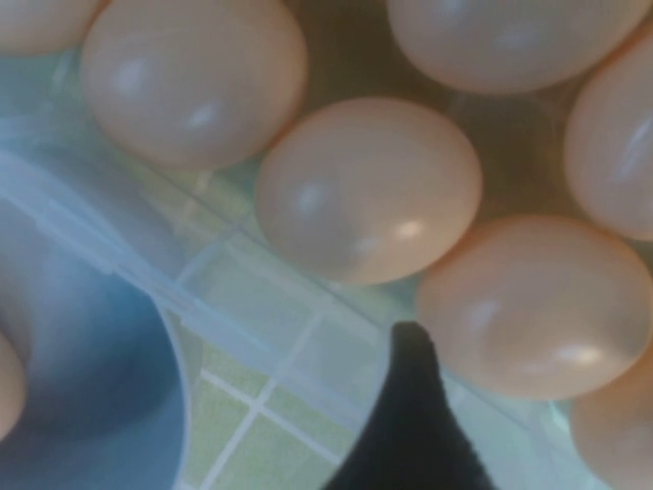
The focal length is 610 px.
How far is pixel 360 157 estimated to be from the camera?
12.6cm

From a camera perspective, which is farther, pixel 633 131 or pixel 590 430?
pixel 590 430

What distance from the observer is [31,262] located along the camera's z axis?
0.618ft

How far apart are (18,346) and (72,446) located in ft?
0.124

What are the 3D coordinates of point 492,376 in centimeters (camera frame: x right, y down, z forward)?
(3.9, 2.8, 13.7)

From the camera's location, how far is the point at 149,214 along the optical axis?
0.571 ft

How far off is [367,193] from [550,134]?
0.059m

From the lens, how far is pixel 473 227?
0.485 feet

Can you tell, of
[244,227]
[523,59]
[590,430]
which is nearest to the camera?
[523,59]

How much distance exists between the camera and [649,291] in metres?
0.133

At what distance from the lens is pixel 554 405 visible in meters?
0.174

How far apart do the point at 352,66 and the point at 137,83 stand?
5.8cm

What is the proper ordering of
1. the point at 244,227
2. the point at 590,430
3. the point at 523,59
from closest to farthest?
1. the point at 523,59
2. the point at 590,430
3. the point at 244,227

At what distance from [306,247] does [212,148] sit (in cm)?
2.9

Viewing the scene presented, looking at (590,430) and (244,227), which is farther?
(244,227)

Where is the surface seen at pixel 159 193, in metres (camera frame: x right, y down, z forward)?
(-0.046, -0.017, 0.179)

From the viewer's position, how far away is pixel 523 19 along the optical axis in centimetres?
11.3

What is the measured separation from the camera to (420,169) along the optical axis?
0.126m

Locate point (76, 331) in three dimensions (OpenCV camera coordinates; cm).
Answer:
(-7.5, 2.5, 19.3)

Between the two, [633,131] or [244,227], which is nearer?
[633,131]

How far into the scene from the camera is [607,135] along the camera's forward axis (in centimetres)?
12.2

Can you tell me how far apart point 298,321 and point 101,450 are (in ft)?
0.257

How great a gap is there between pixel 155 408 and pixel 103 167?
0.076m
